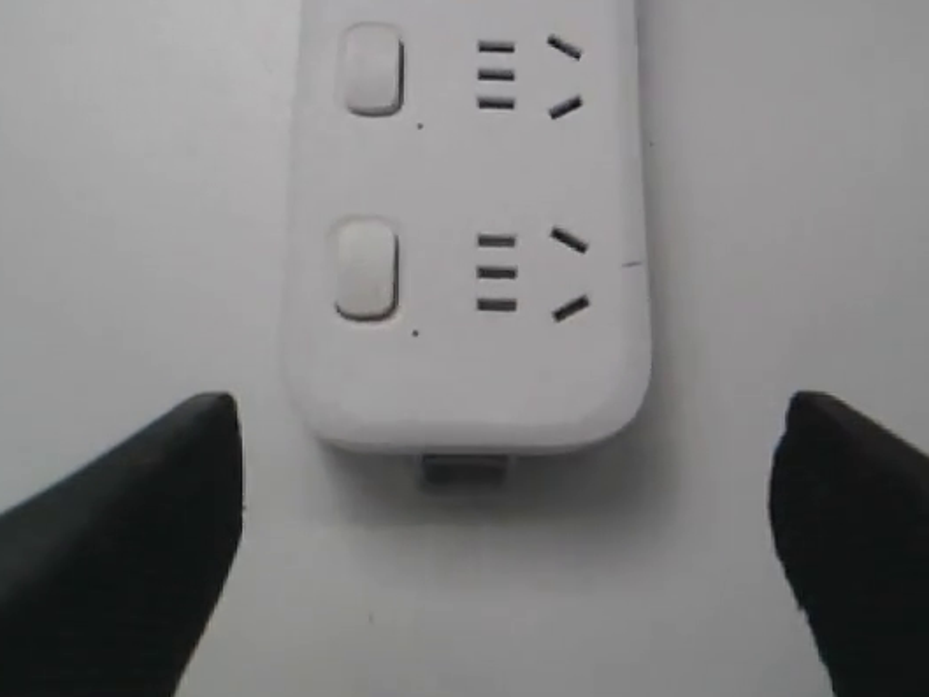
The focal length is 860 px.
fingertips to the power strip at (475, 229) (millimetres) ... 8 left; 17 up; 62 forward
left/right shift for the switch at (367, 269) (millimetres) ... 29 left
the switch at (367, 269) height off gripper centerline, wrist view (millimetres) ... 11 up
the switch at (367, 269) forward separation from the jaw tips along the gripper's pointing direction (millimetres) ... 55
